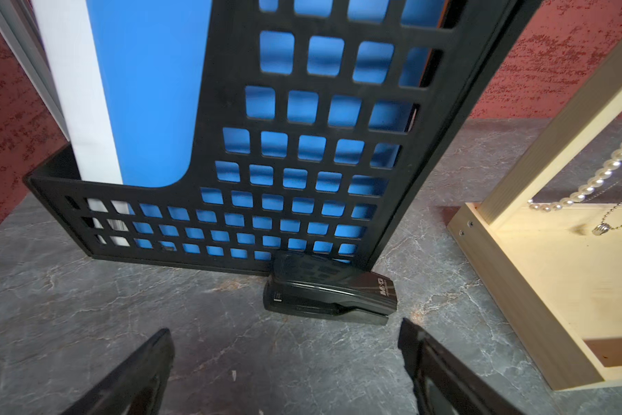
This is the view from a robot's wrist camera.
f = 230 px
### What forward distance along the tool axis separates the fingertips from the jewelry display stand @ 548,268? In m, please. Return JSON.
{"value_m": 0.124}

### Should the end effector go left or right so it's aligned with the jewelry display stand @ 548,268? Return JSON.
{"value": "right"}

